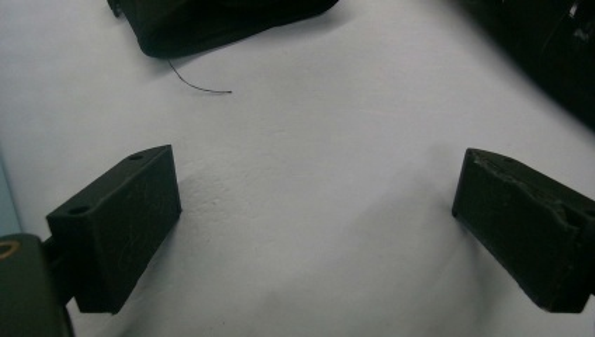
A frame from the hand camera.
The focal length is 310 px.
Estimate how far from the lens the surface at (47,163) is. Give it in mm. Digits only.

103

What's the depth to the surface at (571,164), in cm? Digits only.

10.9

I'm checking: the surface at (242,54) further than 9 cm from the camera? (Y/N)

Y

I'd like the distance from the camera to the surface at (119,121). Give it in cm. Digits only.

11.0

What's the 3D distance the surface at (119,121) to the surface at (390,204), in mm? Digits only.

100

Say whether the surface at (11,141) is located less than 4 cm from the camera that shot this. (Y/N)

N

